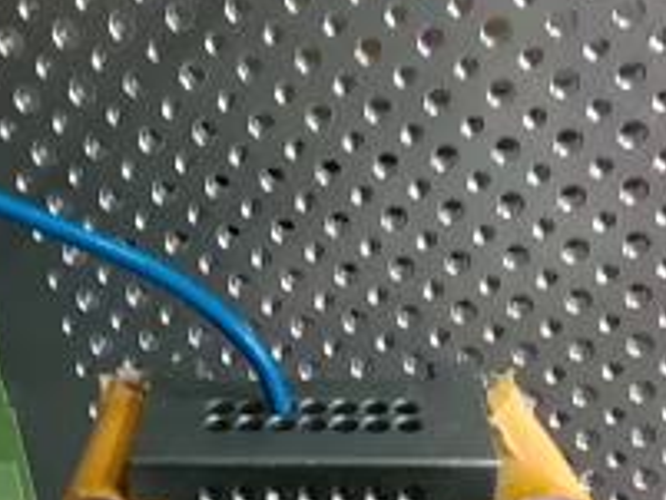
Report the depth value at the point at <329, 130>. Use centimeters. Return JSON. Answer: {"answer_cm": 33.9}
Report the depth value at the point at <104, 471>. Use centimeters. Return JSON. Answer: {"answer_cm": 11.3}
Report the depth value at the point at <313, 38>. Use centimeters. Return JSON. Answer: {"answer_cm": 32.7}
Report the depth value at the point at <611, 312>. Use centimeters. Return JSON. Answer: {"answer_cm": 35.9}
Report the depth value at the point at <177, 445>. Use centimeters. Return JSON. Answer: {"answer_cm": 11.1}
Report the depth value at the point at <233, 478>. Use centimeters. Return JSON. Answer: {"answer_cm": 10.9}
